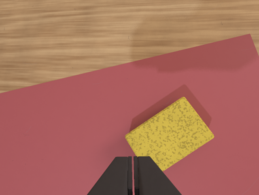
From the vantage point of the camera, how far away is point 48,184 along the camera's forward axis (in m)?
0.219

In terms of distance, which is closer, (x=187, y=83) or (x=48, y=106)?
(x=187, y=83)

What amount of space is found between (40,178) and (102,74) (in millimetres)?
178

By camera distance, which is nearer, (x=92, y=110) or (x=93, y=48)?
(x=92, y=110)

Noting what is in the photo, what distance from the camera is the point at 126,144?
21.2 centimetres

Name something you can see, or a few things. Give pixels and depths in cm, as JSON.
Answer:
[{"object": "sponge", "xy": [170, 134], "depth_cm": 17.9}]

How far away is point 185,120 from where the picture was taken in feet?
0.587

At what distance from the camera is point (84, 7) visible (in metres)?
0.267

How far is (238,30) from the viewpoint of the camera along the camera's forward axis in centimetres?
21.9

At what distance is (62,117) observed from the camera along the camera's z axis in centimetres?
23.4

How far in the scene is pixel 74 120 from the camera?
0.756ft

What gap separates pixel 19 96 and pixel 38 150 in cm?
9.6

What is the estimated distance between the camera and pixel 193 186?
0.626 ft

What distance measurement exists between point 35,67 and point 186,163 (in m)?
0.279

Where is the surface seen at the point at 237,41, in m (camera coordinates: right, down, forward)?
(0.154, -0.080, 0.215)

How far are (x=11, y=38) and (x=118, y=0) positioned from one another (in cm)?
20.9

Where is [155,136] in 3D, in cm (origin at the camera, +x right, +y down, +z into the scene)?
(3.1, 4.6, 18.1)

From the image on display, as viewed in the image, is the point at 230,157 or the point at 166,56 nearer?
the point at 230,157
